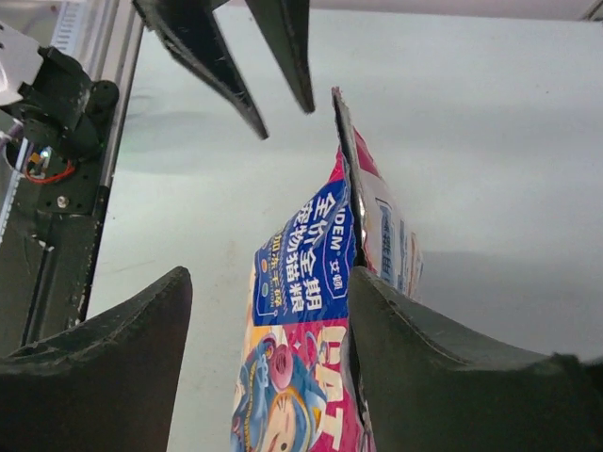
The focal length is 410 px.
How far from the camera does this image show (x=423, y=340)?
8.3 centimetres

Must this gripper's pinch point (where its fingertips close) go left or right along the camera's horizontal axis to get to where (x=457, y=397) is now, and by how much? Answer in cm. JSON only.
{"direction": "right", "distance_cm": 3.6}

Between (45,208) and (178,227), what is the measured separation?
0.172m

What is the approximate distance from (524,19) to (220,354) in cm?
66.9

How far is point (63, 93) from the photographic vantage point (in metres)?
0.416

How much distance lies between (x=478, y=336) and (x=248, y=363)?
274 mm

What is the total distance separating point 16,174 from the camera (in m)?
0.507

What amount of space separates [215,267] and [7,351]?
25.6cm

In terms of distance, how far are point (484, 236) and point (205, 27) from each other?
17.95 inches

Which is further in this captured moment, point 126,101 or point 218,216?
point 126,101

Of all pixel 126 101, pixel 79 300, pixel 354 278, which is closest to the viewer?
pixel 354 278

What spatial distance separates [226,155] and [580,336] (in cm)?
48.5

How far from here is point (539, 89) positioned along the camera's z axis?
609 mm

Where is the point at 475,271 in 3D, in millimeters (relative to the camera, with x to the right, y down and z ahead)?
(212, 56, 514)

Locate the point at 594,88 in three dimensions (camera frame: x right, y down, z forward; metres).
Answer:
(0.423, -0.200, 0.616)

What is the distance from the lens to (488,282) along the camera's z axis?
0.511 metres

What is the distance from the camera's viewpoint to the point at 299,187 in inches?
20.97

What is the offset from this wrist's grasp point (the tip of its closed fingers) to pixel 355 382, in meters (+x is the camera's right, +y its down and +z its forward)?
(0.039, 0.060, 0.054)

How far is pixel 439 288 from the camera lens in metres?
0.504

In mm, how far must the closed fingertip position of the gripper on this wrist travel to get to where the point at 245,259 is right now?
354

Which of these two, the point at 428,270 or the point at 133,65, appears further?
the point at 133,65

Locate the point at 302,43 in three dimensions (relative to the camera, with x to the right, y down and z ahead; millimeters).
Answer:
(0, -97, 216)

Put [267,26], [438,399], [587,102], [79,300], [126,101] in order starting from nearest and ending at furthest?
[438,399] < [267,26] < [79,300] < [126,101] < [587,102]

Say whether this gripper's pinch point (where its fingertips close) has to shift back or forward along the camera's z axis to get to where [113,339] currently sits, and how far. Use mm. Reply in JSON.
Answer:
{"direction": "back", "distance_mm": 69}

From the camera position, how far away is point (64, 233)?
48.8cm

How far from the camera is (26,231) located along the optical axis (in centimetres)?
48.2

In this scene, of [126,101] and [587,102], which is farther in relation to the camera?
[587,102]
